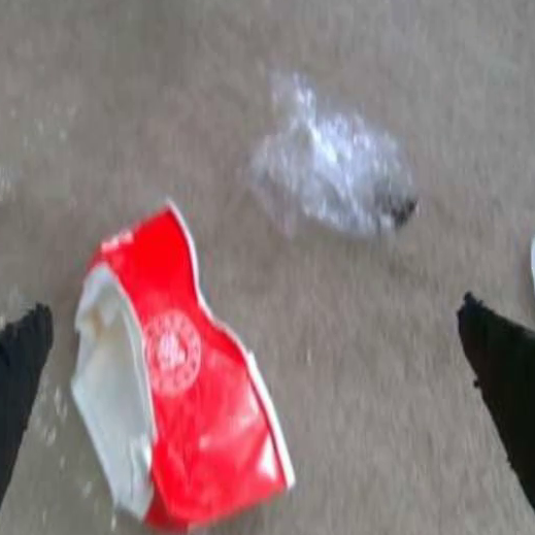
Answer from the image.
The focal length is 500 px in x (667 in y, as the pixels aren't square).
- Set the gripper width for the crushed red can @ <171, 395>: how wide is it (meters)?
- 0.105m wide.
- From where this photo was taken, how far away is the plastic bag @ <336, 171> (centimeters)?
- Estimated at 34.7cm.
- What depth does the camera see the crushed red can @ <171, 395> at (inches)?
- That's 11.2in.
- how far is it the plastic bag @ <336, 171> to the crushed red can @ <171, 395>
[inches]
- Around 6.6in, point to point.
